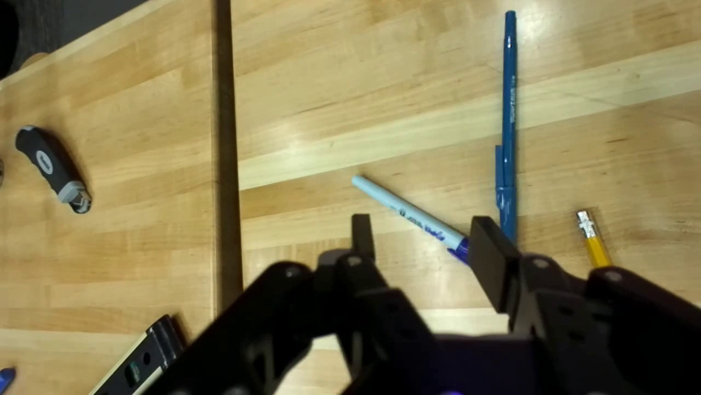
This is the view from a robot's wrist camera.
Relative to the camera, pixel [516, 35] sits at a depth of 25.5 cm.
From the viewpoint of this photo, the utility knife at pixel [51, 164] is 46.2 cm away.
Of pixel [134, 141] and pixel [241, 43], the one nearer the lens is pixel [241, 43].
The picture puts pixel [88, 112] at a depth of 47.2 cm.
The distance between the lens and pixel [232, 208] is 37.4 cm.
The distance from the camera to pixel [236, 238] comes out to 37.1 cm.
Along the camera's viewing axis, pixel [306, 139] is 32.7 cm out.
